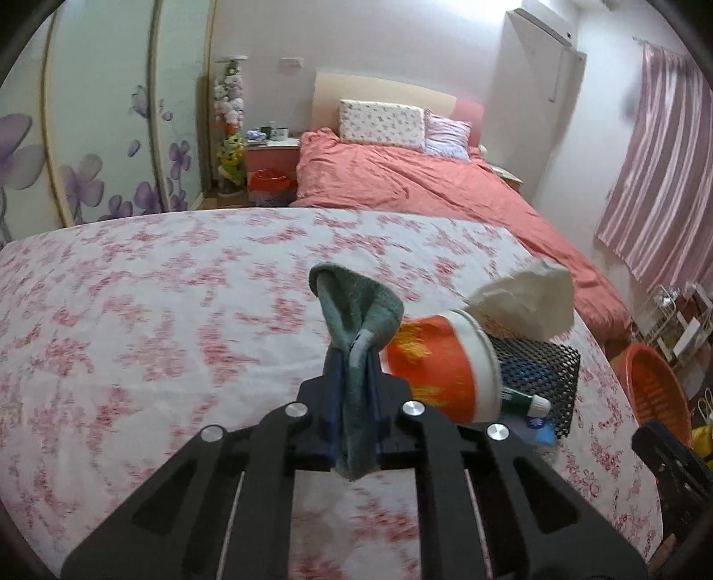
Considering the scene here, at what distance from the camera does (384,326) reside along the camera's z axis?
0.401 feet

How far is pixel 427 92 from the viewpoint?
1678 millimetres

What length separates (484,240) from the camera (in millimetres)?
358

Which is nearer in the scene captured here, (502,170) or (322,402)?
(322,402)

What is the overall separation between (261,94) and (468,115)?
165.9 cm

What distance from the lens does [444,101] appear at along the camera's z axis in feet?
5.694

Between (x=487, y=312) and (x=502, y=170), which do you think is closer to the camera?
(x=487, y=312)

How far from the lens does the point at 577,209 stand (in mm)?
1953

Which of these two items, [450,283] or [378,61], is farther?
[378,61]

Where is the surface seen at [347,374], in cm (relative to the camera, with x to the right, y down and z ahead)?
(-0.3, 3.3, 10.8)

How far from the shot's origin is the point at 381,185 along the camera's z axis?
1124 millimetres

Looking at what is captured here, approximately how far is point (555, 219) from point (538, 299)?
2.951 meters

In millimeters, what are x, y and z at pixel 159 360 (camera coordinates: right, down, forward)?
(-142, 50, 157)

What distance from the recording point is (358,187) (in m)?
1.085

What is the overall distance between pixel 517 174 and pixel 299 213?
286.8 cm

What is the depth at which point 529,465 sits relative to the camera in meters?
0.047

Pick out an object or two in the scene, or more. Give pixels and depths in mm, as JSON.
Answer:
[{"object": "coral duvet", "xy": [424, 183], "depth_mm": 1279}, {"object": "grey-green cloth", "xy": [357, 308], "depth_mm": 128}, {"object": "pink floral cloth", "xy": [178, 312], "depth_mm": 192}, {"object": "orange-and-white paper cup", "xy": [441, 366], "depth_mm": 150}, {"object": "small green-and-white tube", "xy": [526, 399], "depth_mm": 143}, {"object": "white crumpled tissue", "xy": [526, 299], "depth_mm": 214}]

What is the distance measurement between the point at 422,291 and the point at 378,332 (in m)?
0.145
